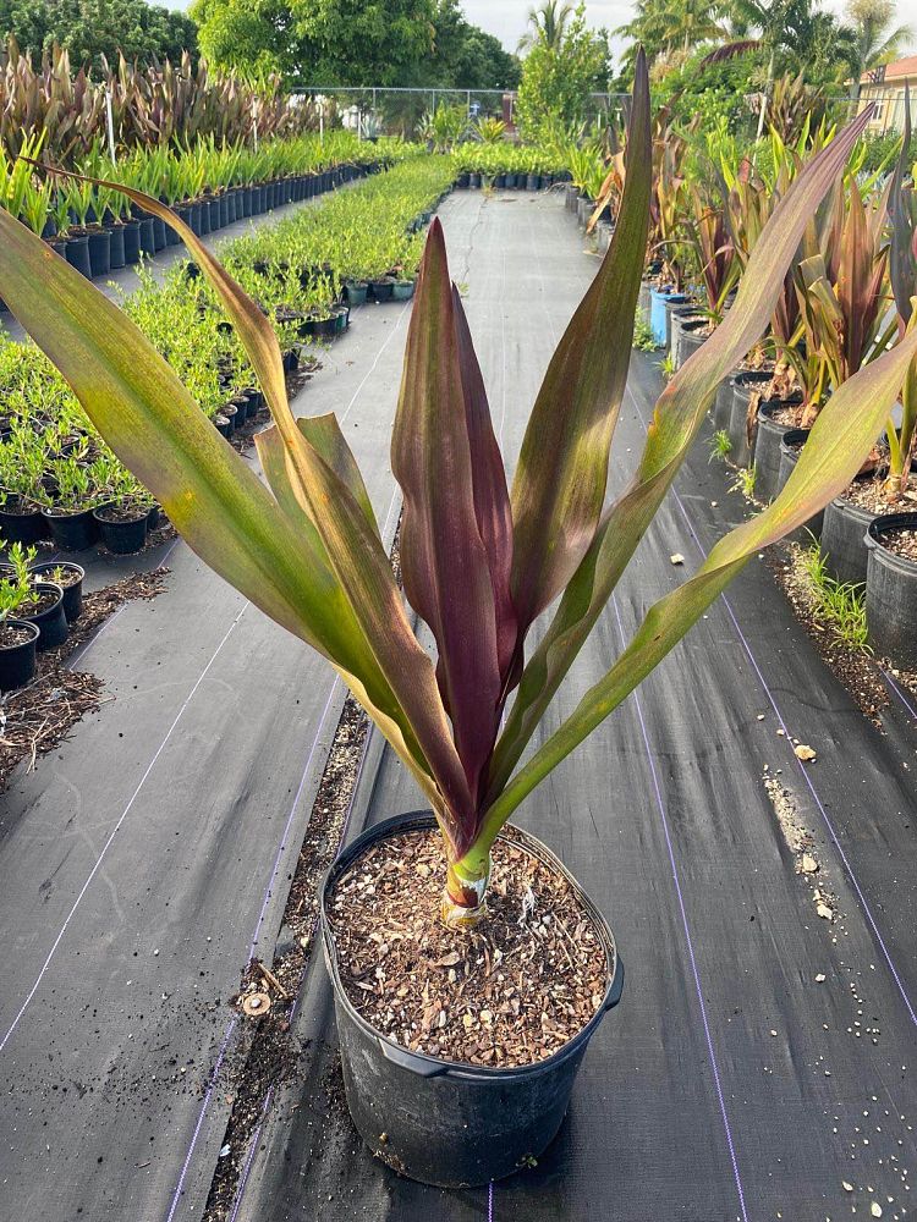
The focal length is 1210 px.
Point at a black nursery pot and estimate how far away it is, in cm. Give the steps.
Location: (454, 1094)
Endpoints: (399, 815), (479, 1182)
Size in pixels = sqrt((479 - 399)^2 + (1182 - 815)^2) = 376 px
Real size: about 35.3 cm
Distance = focal length * real size / size in pixels = 1210 * 35.3 / 376 = 113.6 cm
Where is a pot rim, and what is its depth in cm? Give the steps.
Location: (427, 1060)
Endpoints: (322, 879), (591, 1038)
Size in pixels = sqrt((591 - 322)^2 + (1038 - 879)^2) = 312 px
Real size: about 28.4 cm
Distance = focal length * real size / size in pixels = 1210 * 28.4 / 312 = 110.1 cm
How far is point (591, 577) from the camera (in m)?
0.98
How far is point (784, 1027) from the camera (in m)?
1.38
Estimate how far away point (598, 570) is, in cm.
96.6
